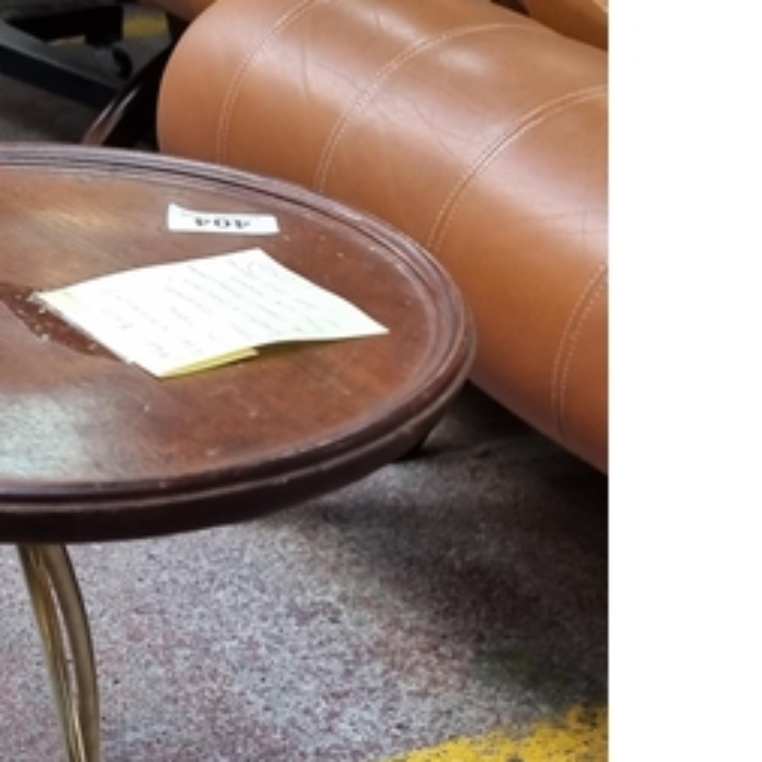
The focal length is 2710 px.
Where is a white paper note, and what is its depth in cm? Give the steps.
Pixel: (206, 311)
Opposite edges: (46, 305), (384, 326)
Size in the image = √((384 - 46)² + (326 - 305)²) = 339 px
Actual size ≈ 14.9 cm
Distance = focal length × actual size / size in the image = 2710 × 14.9 / 339 = 119.1 cm
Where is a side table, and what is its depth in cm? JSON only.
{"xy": [10, 453], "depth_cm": 108.2}
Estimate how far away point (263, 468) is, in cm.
107.3
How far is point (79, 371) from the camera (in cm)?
114.7
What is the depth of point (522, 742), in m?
1.793
